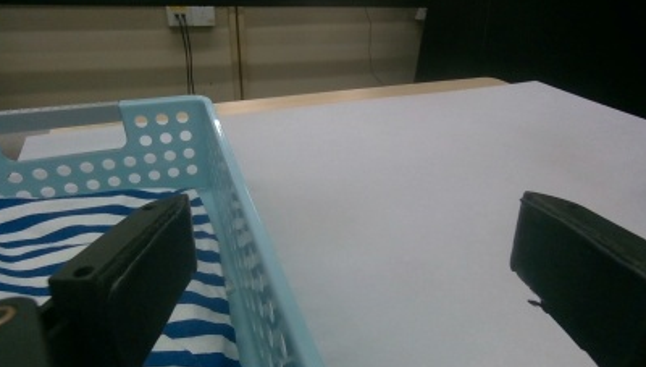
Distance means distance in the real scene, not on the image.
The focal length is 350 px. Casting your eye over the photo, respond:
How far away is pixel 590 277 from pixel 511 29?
146.6 cm

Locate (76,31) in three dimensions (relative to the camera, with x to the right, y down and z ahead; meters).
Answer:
(-0.821, -0.506, 1.151)

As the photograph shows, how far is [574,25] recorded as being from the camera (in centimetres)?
106.2

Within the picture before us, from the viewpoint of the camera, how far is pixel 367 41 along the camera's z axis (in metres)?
1.64

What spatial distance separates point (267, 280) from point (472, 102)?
1.655ft

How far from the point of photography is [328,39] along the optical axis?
5.141 feet

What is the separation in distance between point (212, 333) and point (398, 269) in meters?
0.13

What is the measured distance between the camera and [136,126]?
0.873 ft

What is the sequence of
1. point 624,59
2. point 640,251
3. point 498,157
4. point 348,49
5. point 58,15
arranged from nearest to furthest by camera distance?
point 640,251
point 498,157
point 624,59
point 58,15
point 348,49

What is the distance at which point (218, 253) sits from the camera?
0.737ft

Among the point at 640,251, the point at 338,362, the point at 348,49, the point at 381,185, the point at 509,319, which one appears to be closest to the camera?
the point at 640,251

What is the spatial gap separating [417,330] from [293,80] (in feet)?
4.97

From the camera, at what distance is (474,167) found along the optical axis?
373 mm

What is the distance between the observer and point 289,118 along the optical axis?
45.3 centimetres

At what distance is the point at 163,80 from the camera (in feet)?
4.40

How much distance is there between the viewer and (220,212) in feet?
0.83

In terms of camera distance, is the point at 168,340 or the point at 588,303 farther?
the point at 168,340

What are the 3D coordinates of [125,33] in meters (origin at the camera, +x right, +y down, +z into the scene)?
(-0.694, -0.527, 1.215)

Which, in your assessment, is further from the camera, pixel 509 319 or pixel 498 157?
pixel 498 157

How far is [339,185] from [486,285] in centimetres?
15.0

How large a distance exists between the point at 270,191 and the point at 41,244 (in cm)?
16.8

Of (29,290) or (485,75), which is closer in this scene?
(29,290)

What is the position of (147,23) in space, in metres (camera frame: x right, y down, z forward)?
(-0.623, -0.568, 1.232)
